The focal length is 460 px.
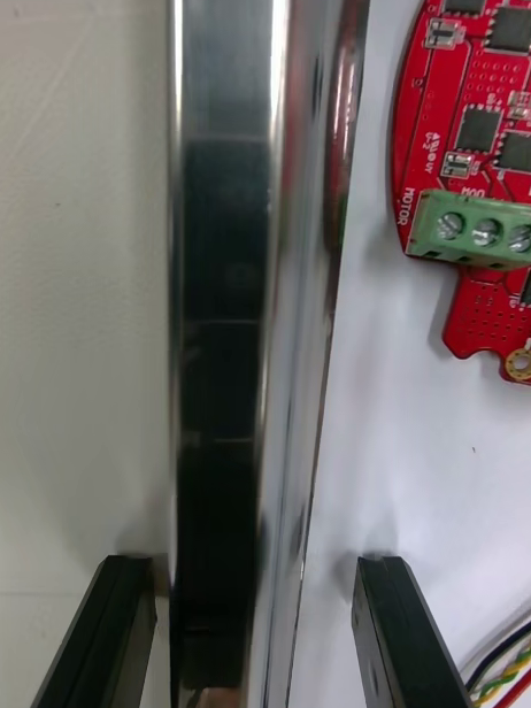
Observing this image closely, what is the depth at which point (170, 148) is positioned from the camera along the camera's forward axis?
4.4cm

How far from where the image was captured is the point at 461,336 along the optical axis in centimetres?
8.1

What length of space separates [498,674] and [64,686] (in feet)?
0.337

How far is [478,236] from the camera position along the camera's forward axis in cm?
6.4

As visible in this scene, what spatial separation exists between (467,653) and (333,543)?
0.161ft

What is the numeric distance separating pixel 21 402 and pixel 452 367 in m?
0.083

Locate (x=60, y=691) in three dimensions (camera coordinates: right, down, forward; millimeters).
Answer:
(-32, 52, 69)

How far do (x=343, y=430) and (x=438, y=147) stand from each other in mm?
52

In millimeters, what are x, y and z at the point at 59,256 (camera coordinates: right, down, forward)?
(-36, -17, 78)

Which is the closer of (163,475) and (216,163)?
(216,163)

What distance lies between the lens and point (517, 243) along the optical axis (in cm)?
6.3

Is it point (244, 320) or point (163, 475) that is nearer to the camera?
point (244, 320)

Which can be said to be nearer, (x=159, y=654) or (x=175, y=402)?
(x=175, y=402)

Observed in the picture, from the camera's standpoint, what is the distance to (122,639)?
79mm

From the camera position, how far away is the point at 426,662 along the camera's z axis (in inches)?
2.88

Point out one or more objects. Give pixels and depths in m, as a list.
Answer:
- table [68,271]: 0.078 m

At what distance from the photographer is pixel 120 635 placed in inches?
3.12

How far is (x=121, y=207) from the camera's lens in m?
0.075
